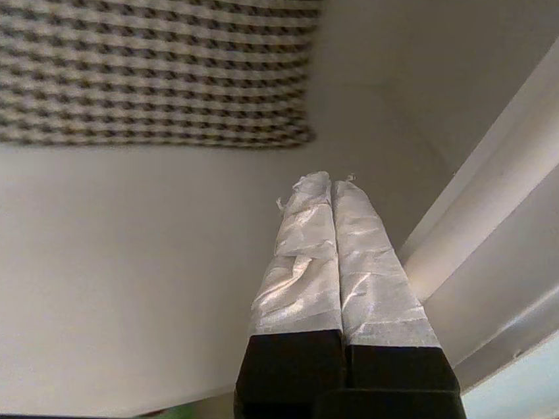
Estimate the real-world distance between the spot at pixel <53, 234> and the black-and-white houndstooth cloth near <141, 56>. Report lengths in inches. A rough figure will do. Roughly 10 inches
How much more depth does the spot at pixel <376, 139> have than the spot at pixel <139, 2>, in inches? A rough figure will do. Roughly 10 inches
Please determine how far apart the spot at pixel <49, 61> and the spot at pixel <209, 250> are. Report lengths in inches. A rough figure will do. Roughly 12 inches
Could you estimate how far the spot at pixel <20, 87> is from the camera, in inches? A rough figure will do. Roughly 21 inches
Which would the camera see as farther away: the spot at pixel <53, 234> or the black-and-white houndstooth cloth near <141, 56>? The black-and-white houndstooth cloth near <141, 56>
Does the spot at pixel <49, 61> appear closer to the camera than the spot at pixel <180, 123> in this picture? Yes
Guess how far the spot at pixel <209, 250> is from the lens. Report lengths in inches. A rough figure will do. Roughly 20 inches
